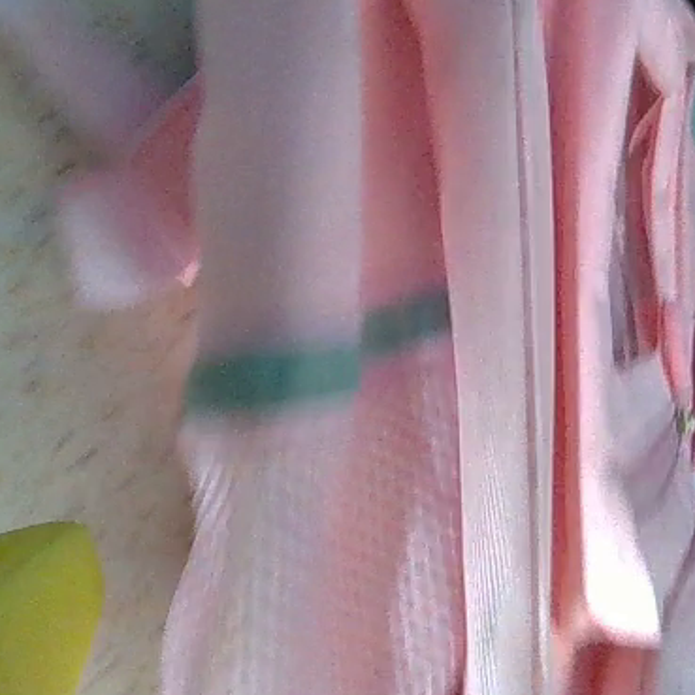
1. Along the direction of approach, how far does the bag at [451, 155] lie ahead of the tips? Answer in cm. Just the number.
5.1
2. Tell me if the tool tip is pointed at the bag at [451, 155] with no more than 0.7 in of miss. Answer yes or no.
No
